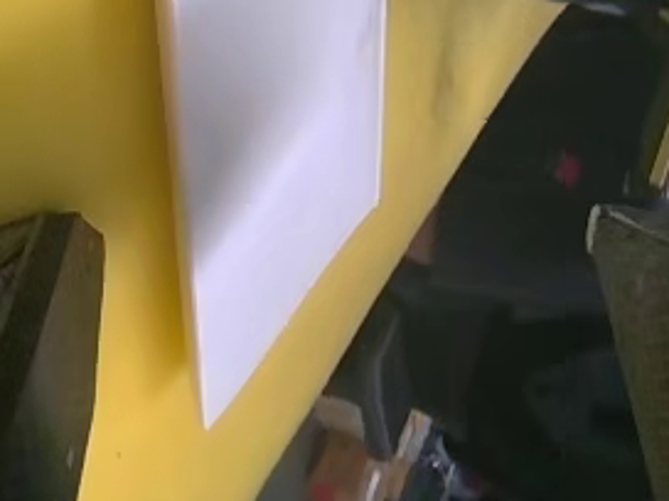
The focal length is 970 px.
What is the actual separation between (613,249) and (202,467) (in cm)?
6.4

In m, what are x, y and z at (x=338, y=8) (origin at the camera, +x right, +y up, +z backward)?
(0.000, 0.033, -0.129)

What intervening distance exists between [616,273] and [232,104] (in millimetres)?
44

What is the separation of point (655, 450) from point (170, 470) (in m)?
0.060

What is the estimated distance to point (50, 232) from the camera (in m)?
0.080

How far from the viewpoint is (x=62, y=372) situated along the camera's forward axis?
0.074 meters

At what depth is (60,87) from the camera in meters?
0.088

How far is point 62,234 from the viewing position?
7.9 centimetres

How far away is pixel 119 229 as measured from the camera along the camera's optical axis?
10.1 cm

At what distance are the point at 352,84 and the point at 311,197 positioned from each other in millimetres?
21

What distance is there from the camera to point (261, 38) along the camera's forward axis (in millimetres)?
109

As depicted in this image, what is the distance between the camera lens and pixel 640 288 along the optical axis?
0.093 m

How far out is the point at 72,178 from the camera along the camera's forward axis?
0.302 ft

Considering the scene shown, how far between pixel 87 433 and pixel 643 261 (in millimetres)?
53

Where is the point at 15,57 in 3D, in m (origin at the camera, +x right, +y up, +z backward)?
(-0.028, 0.017, -0.082)

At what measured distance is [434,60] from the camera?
0.238m

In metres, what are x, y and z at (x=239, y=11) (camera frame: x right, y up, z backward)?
(-0.010, 0.026, -0.102)
